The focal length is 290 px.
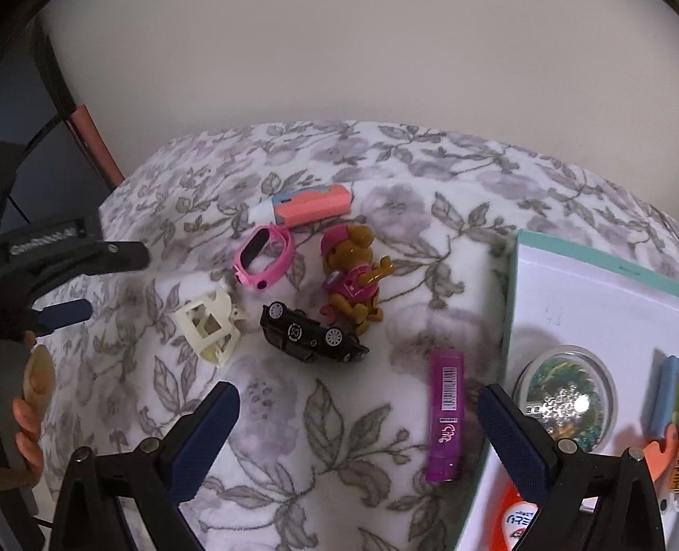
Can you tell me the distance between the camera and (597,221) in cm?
20.2

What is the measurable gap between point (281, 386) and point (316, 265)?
0.336 ft

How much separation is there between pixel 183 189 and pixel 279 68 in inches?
10.30

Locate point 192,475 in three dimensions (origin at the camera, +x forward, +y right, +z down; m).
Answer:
(0.061, -0.045, 0.057)

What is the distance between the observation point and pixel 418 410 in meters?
0.153

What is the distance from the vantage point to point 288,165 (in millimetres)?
351

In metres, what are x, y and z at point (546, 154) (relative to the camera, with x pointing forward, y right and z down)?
(0.287, 0.274, -0.172)

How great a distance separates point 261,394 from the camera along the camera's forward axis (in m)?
0.180

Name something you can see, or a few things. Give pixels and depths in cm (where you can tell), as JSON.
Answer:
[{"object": "hair clip", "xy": [209, 323], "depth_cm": 19.7}, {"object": "tray", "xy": [607, 271]}, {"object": "floral blanket", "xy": [331, 442], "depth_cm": 15.2}]

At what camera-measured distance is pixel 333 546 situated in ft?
0.362

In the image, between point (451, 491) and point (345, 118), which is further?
point (345, 118)

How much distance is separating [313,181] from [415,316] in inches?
7.91

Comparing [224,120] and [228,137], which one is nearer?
[228,137]

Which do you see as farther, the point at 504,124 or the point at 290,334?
the point at 504,124

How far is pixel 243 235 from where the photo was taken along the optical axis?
11.19 inches

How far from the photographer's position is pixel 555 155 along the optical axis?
28.0 cm

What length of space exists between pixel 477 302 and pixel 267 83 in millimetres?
504

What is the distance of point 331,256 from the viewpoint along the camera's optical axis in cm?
20.4
